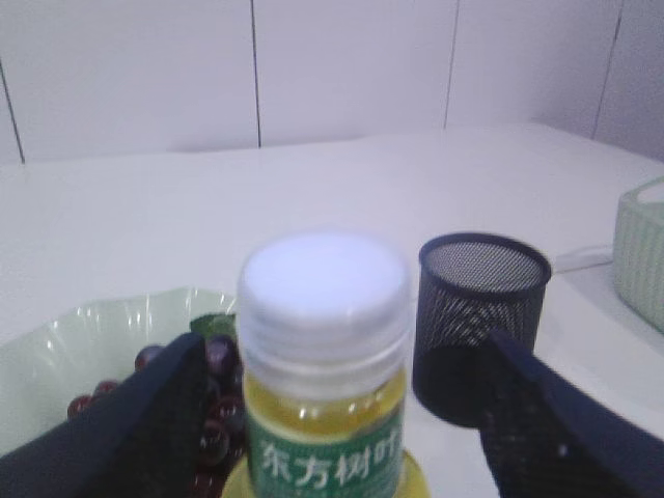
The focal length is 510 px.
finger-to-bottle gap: 3 centimeters
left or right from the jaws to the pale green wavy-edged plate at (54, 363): left
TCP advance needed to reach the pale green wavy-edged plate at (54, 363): 18 centimeters
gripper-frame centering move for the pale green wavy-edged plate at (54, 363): left 19 centimeters, then down 13 centimeters
